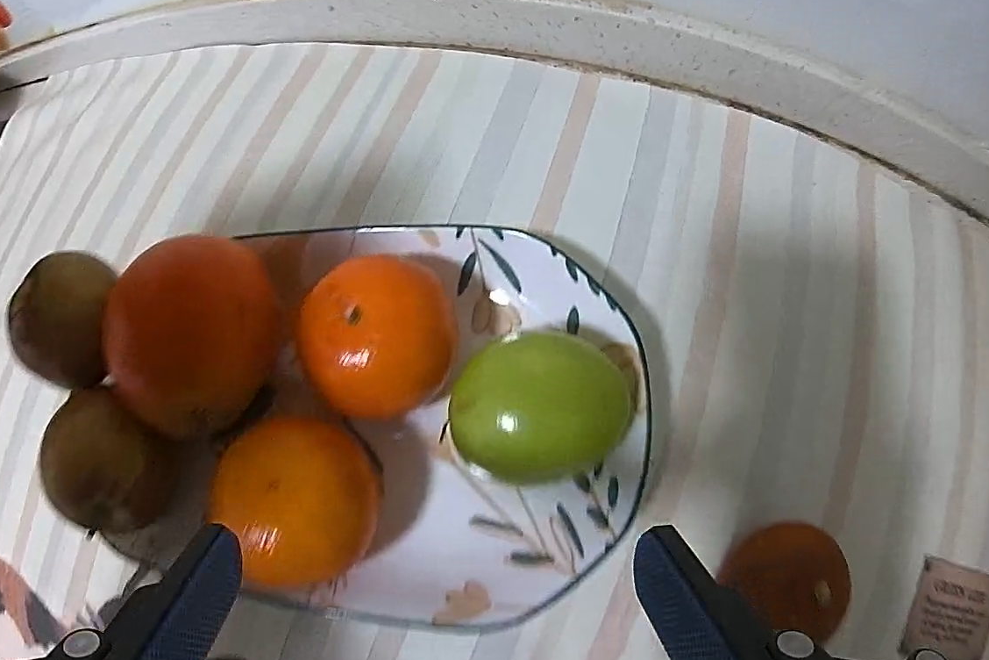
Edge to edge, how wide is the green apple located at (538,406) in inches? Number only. 2.4
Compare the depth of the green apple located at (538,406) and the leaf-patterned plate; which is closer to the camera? green apple
